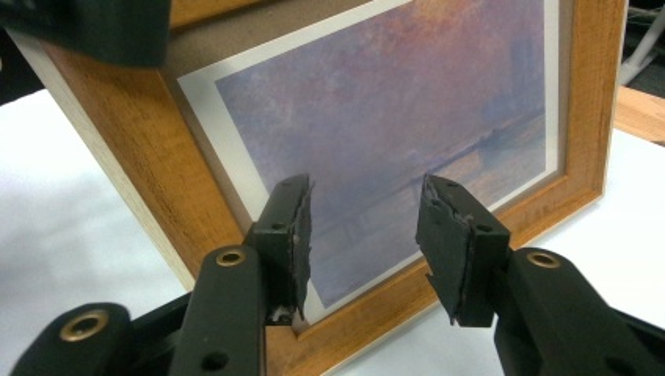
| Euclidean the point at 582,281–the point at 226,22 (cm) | 9.8 |
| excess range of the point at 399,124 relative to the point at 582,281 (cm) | 8.3 |
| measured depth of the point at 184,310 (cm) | 6.9 |
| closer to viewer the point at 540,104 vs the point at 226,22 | point at 226,22 |
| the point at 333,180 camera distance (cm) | 14.0 |
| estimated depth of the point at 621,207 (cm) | 23.5 |
